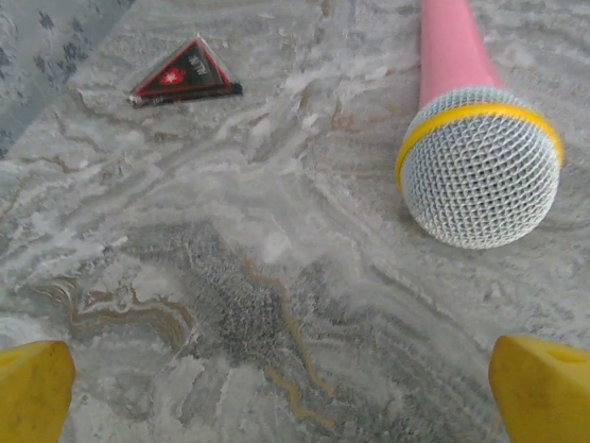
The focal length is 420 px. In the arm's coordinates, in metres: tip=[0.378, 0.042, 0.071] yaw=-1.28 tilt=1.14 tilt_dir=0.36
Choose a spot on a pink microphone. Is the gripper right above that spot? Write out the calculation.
Pink microphone: pixel (469, 131)
Where the gripper would land: (304, 417)
Error right in the picture ≈ 0.060 m
Error up in the picture ≈ 0.067 m
Picture right, in the arm's axes = (cos(yaw), sin(yaw)) = (cos(-1.28), sin(-1.28)) = (0.287, -0.958)
Picture up, in the arm's axes = (-sin(yaw), cos(yaw)) = (0.958, 0.287)
Move = error right × picture right + error up × picture up = 0.060 × (0.287, -0.958) + 0.067 × (0.958, 0.287) = (0.081, -0.038) m
New position = tip + move = (0.378, 0.042) + (0.081, -0.038) = (0.459, 0.004) m
Length of the move = √(0.081² + (-0.038)²) = 0.089 m
Lined up (within 0.02 m)? 0.089 ≥ 0.02, so no
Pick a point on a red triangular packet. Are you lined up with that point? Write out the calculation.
Red triangular packet: pixel (185, 70)
Where the gripper would land: (304, 417)
Error right in the picture ≈ -0.062 m
Error up in the picture ≈ 0.188 m
Picture right, in the arm's axes = (cos(yaw), sin(yaw)) = (cos(-1.28), sin(-1.28)) = (0.287, -0.958)
Picture up, in the arm's axes = (-sin(yaw), cos(yaw)) = (0.958, 0.287)
Move = error right × picture right + error up × picture up = -0.062 × (0.287, -0.958) + 0.188 × (0.958, 0.287) = (0.162, 0.113) m
New position = tip + move = (0.378, 0.042) + (0.162, 0.113) = (0.540, 0.155) m
Length of the move = √(0.162² + 0.113²) = 0.198 m
Lined up (within 0.02 m)? 0.198 ≥ 0.02, so no
